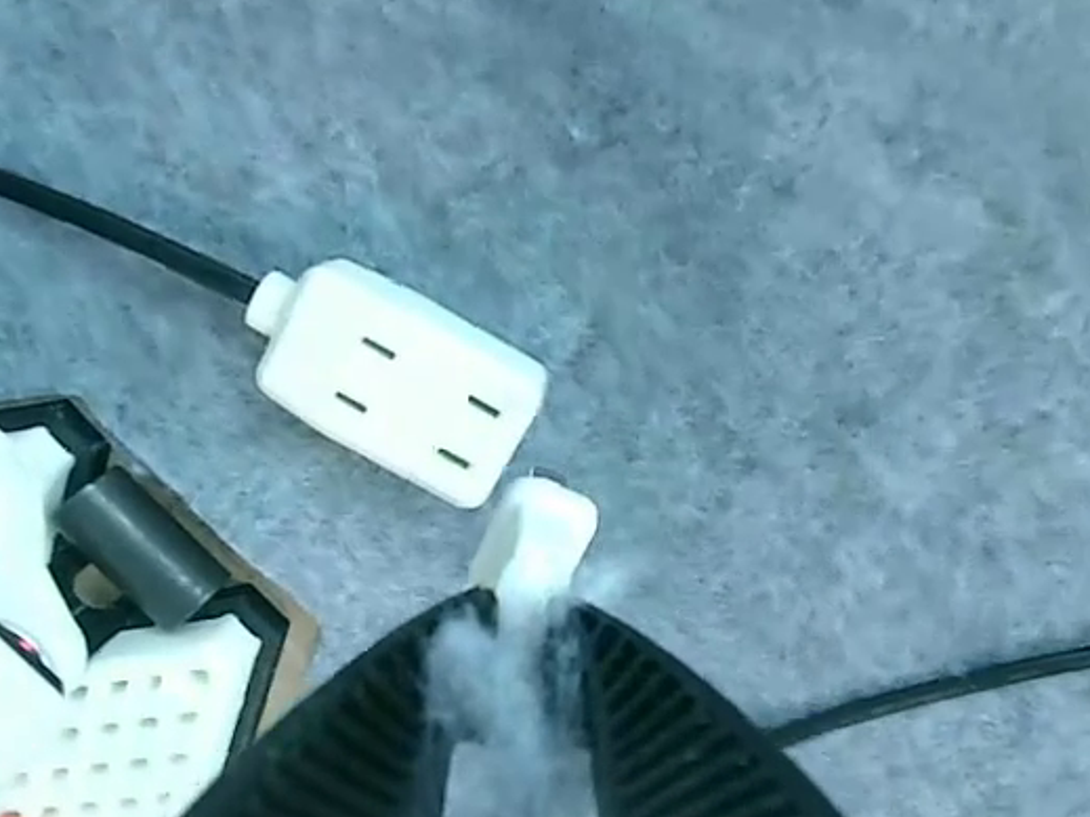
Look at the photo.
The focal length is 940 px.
Measured end to end, the white outlet is approximately 5.7cm.
The width of the white outlet is 3.2cm.
Between the white outlet and the white plug, the one that comes first in depth is the white plug.
